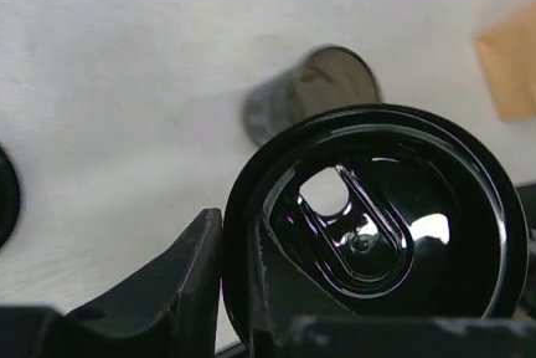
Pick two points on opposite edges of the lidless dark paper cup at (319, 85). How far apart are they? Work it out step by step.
Real size ~ 11.2 cm
Opposite edges: (242, 114), (368, 68)
Apparent size = sqrt((368 - 242)**2 + (114 - 68)**2) = 134 px
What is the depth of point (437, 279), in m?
0.150
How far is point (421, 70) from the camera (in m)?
0.534
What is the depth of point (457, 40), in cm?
56.6
